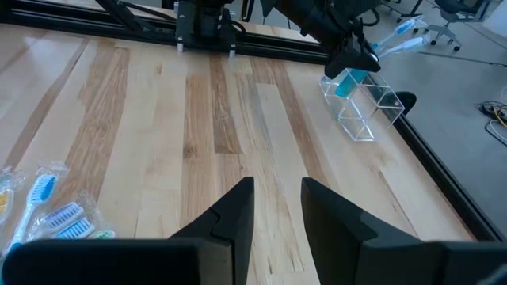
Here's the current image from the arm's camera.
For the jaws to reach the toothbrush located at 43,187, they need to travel 211 millimetres left, 68 millimetres down and 116 millimetres forward.
